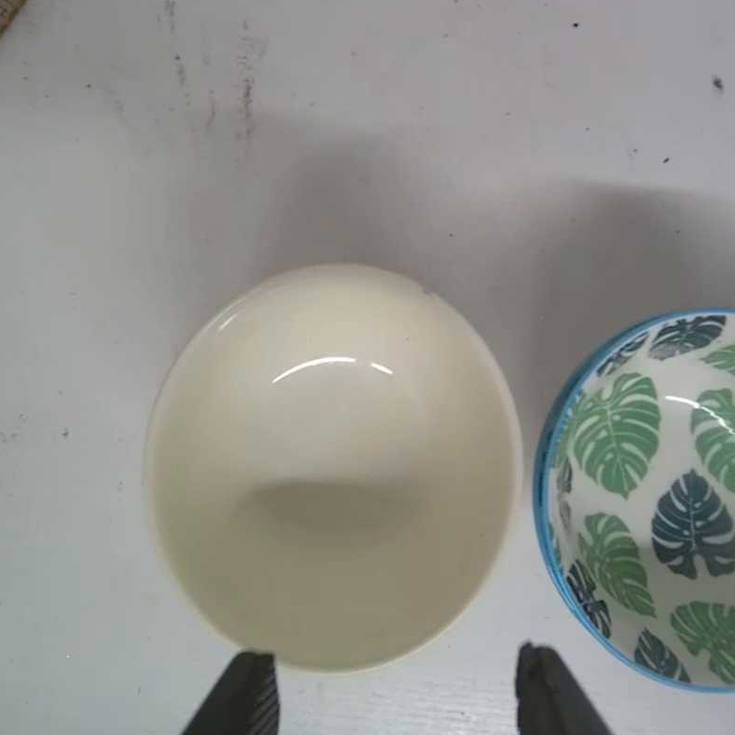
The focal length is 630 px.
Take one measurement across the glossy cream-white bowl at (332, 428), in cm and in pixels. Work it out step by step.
Real size ≈ 12.1 cm
Opposite edges: (171, 566), (499, 369)
Size in the image = √((499 - 171)² + (566 - 369)²) = 383 px
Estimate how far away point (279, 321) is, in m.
0.20
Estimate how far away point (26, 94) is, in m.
0.27
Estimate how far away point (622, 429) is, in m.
0.26
